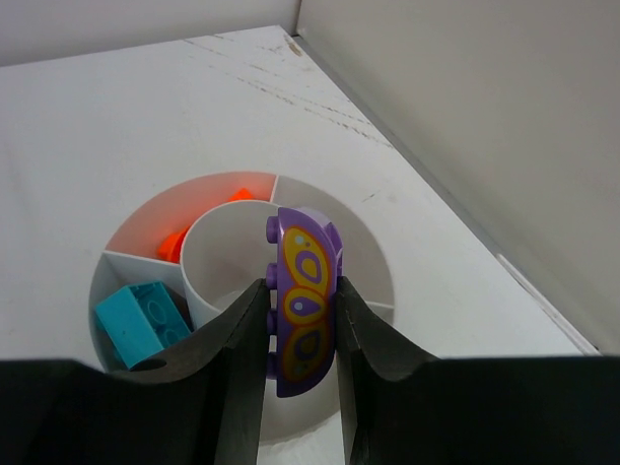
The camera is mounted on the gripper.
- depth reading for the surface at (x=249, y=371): 0.09 m.
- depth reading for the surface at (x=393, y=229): 0.35 m.
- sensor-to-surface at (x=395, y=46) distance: 0.40 m.
